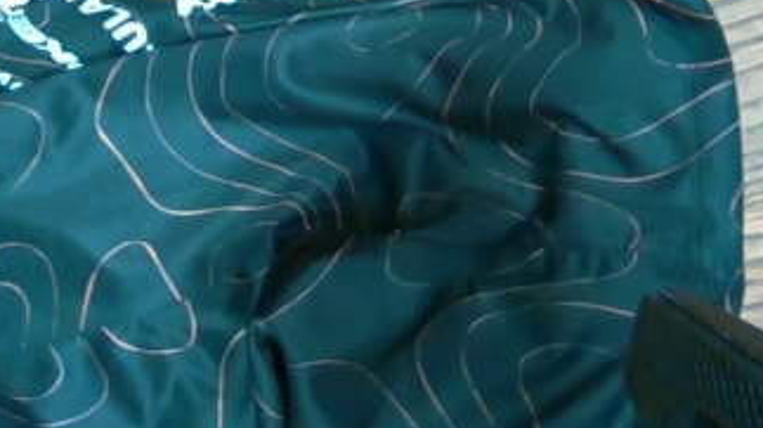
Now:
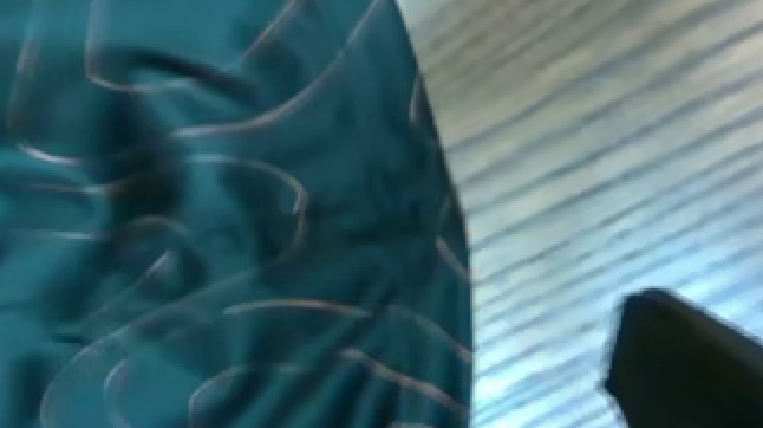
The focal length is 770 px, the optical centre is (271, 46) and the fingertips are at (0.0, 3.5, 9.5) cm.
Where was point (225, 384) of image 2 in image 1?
[554, 352]
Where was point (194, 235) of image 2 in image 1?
[558, 243]
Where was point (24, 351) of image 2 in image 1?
[449, 281]
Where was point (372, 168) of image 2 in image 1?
[692, 233]
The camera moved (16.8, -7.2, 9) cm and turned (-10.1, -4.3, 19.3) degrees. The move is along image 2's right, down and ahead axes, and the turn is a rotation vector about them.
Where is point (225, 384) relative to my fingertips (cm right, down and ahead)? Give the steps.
In image 1: (554, 352)
Lens distortion: small
With the camera's turn undone = (554, 352) rotated by (10.1, 4.3, -19.3) degrees = (671, 97)
Parallax in x = 671 - 225 = 446 px
Pixels from centre = 671 - 271 = 400 px
Depth = (focal length × move right - pixels from centre × move ahead) / parallax = (770 × 16.8 - 400 × 9) / 446 = (12936 - 3600) / 446 = 9336 / 446 = 20.9 cm
Right of the camera = (x - centre x) × depth / focal length = (225 - 271) × 20.9 / 770 = -1.2 cm
Down from the camera = (y - centre y) × depth / focal length = (384 - 46) × 20.9 / 770 = 9.2 cm
Offset = (right, down, depth) - fingertips = (-1.2, 9.2, 20.9) - (0.0, 3.5, 9.5) = (-1.2, 5.7, 11.4) cm
If I closed now, would that point be between the fingertips? no
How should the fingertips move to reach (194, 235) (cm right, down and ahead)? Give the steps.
In image 1: (558, 243)
Lens distortion: small
With the camera's turn undone = (558, 243) rotated by (10.1, 4.3, -19.3) degrees = (647, -6)
Parallax in x = 647 - 194 = 453 px
Pixels from centre = 647 - 271 = 376 px
Depth = (focal length × move right - pixels from centre × move ahead) / parallax = (770 × 16.8 - 376 × 9) / 453 = (12936 - 3384) / 453 = 9552 / 453 = 21.1 cm
Right of the camera = (x - centre x) × depth / focal length = (194 - 271) × 21.1 / 770 = -2.1 cm
Down from the camera = (y - centre y) × depth / focal length = (235 - 46) × 21.1 / 770 = 5.2 cm
Offset = (right, down, depth) - fingertips = (-2.1, 5.2, 21.1) - (0.0, 3.5, 9.5) = (-2.1, 1.7, 11.6) cm
If I closed now, would that point be between the fingertips? no
